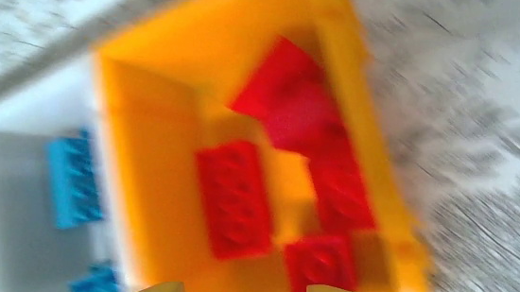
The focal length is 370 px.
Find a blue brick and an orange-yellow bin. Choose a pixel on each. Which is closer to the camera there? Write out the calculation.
Blue brick: at (78, 207), depth ≈ 25.3 cm
Orange-yellow bin: at (174, 70), depth ≈ 20.4 cm
Compare the depths: 20.4 < 25.3
Answer: orange-yellow bin
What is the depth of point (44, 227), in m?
0.245
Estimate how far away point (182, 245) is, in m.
0.191
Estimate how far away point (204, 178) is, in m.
0.216
